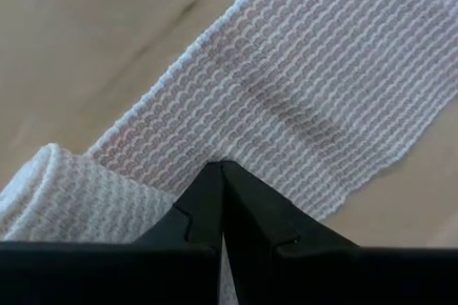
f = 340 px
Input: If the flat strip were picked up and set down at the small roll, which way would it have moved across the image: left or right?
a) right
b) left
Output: b)
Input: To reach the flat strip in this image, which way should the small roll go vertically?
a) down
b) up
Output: b)
